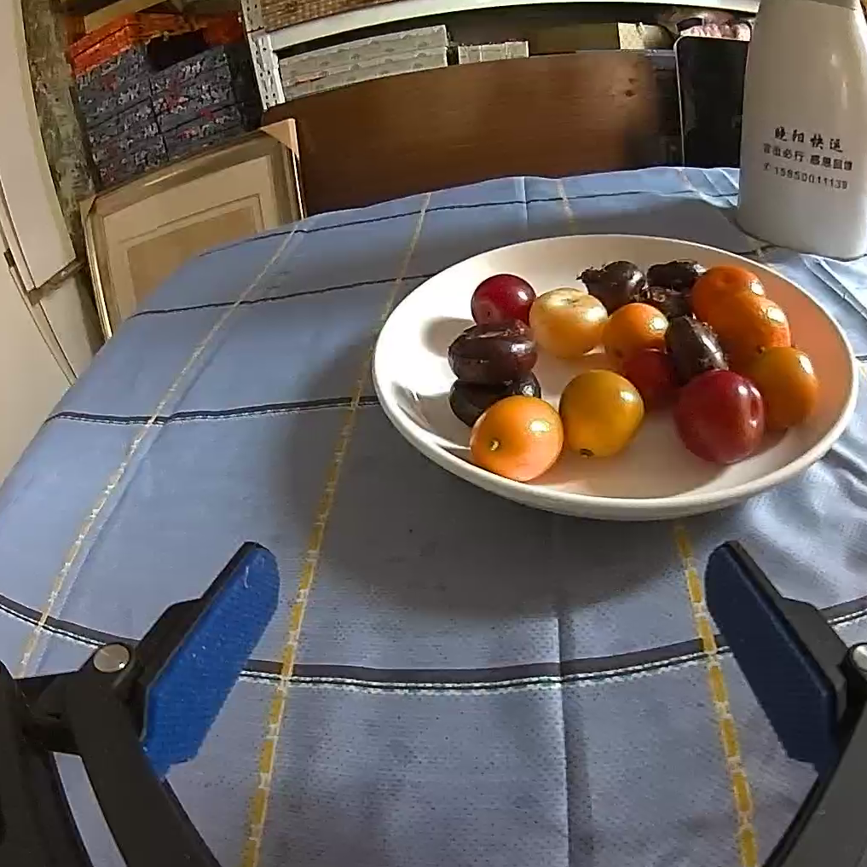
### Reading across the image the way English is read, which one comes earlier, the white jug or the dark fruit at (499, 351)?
the dark fruit

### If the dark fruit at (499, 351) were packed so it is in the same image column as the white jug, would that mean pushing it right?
yes

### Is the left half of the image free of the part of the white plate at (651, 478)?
yes

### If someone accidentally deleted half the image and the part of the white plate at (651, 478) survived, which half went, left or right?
left

